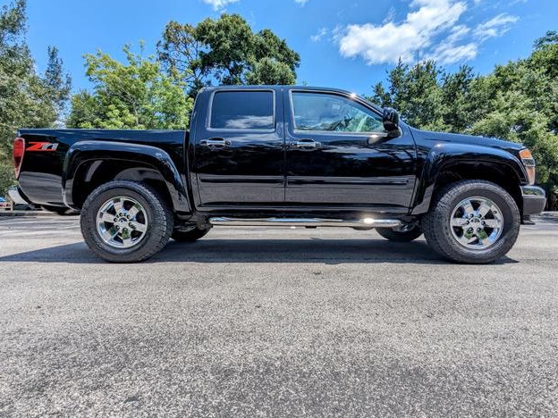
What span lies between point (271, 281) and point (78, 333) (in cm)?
119

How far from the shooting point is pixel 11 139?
48.6ft

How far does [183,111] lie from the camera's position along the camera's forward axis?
1760 cm

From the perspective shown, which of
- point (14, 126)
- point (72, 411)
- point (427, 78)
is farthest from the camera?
point (427, 78)

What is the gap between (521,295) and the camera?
6.26 ft

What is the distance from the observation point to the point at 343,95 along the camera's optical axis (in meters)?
3.15

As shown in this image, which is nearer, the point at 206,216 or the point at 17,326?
the point at 17,326

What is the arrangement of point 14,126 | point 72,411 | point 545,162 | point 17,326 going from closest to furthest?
point 72,411 < point 17,326 < point 14,126 < point 545,162

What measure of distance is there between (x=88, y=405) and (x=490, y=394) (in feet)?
4.28

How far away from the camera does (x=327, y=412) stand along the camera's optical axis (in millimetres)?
883

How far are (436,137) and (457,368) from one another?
2.48 metres

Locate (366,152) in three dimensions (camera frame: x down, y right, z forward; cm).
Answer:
(-58, 88, 289)

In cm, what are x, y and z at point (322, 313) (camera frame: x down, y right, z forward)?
(58, 24, 157)

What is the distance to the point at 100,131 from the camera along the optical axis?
2.95m

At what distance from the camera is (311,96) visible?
314cm

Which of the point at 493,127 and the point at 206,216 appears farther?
the point at 493,127

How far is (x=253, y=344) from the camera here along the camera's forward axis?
1.26m

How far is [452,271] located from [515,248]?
1833 millimetres

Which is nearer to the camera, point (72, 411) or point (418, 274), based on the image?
point (72, 411)

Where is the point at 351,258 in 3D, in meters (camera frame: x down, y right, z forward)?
(0.50, 0.74, 2.92)

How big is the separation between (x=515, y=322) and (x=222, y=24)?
30444 millimetres

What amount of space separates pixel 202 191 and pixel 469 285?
246 centimetres

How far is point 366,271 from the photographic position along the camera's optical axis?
2438 millimetres
